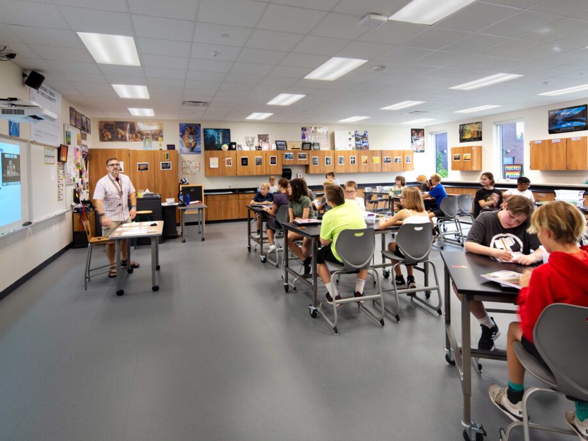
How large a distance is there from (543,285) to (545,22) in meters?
3.75

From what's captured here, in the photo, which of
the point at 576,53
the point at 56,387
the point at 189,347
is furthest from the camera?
the point at 576,53

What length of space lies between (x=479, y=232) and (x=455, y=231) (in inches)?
203

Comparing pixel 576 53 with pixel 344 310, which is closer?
pixel 344 310

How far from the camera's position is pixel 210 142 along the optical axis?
10.9 m

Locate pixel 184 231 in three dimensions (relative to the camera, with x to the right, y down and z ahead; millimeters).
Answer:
(-2488, 249, 8510)

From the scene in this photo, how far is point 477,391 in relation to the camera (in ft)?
7.54

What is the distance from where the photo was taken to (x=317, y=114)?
10116 millimetres

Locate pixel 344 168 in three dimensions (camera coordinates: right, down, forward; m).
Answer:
(1.68, -1.72, 12.13)

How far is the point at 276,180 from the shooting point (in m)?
11.5

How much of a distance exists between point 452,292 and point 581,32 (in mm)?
3365

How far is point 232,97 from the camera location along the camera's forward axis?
770 centimetres

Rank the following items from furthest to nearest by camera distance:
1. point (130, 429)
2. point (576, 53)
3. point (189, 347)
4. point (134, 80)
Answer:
point (134, 80), point (576, 53), point (189, 347), point (130, 429)

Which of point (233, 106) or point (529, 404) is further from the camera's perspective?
point (233, 106)

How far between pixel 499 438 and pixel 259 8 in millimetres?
3860

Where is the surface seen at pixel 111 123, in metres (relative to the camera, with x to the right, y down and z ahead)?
(-4.87, -2.59, 10.07)

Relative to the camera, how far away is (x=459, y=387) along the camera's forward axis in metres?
2.37

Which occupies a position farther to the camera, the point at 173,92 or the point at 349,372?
the point at 173,92

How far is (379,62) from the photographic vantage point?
5330 millimetres

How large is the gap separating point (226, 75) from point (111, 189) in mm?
2509

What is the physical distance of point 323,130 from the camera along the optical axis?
1208cm

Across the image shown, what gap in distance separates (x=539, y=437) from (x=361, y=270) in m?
1.94

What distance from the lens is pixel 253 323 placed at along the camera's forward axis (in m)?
3.53
